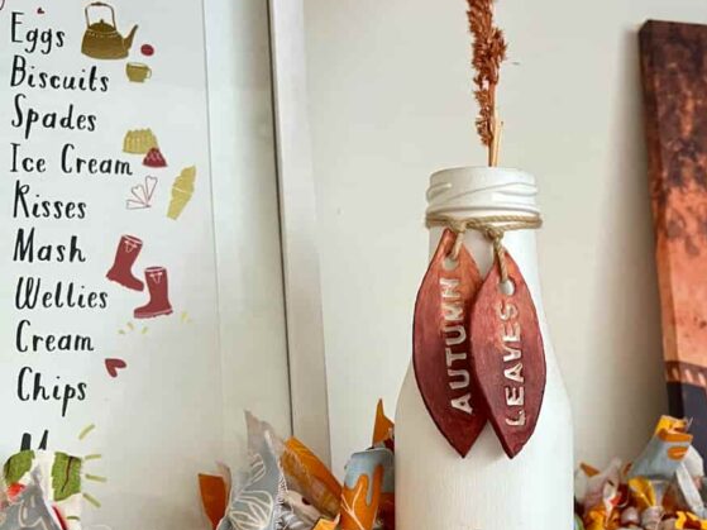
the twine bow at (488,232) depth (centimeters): 52.6
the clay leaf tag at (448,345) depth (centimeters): 52.1
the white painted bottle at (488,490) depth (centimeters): 52.1
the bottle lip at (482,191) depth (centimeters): 52.4
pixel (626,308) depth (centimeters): 68.1
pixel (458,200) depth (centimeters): 52.7
